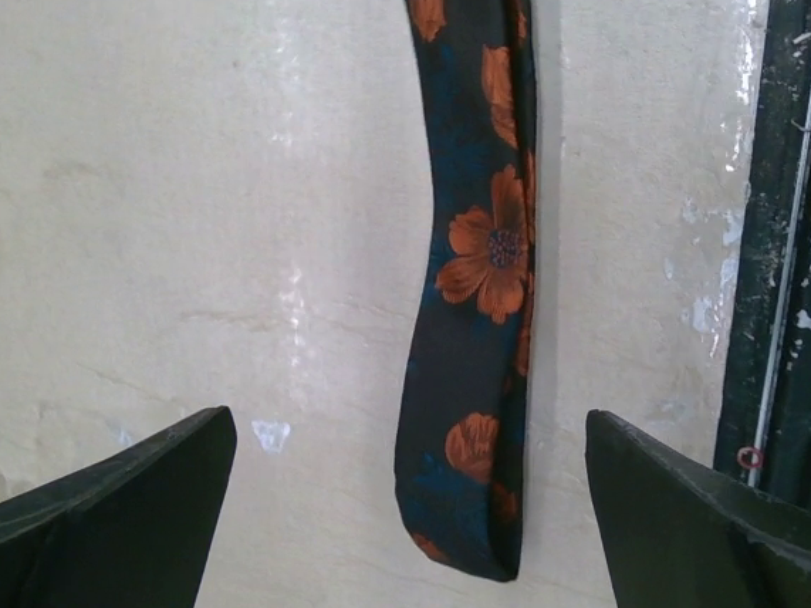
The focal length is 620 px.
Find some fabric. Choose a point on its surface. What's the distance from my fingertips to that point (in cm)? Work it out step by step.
Where the fingertips would meet: pixel (408, 424), depth ≈ 14.8 cm
Fabric: pixel (462, 426), depth ≈ 21.8 cm
Ahead = object depth − fingertip depth = 21.8 − 14.8 = 7.0 cm
Right of the fingertips ≈ 1.6 cm
Down from the fingertips ≈ 1.3 cm
Straight-line distance = √(ahead² + right² + down²) = √(7.0² + 1.6² + 1.3²) = 7.3 cm
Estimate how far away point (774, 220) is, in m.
0.210
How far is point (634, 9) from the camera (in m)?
0.202
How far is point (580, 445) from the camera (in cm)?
24.1
